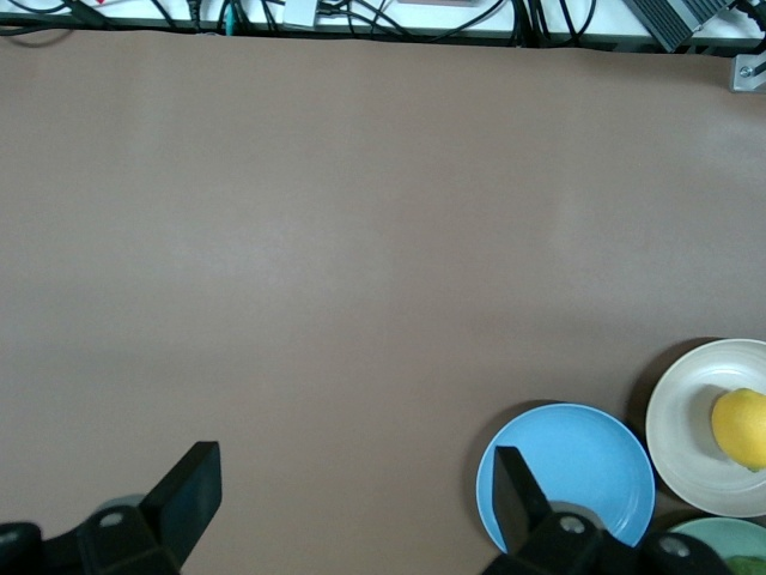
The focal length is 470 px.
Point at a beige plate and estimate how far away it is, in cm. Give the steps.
Position in the image: (682, 421)
Edges: (705, 344), (705, 510)
Size in pixels = 510 - 344 = 166 px
Physical size ≈ 18.7 cm
Distance from the camera = focal length · physical size / size in pixels = 470 · 18.7 / 166 = 52.9 cm
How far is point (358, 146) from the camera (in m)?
0.555
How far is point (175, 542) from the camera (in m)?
0.121
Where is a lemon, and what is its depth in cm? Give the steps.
Position in the image: (742, 428)
Edges: (738, 389), (738, 462)
Size in pixels = 462 - 389 = 73 px
Physical size ≈ 7.6 cm
Distance from the camera = focal length · physical size / size in pixels = 470 · 7.6 / 73 = 48.9 cm
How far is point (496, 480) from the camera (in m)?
0.148
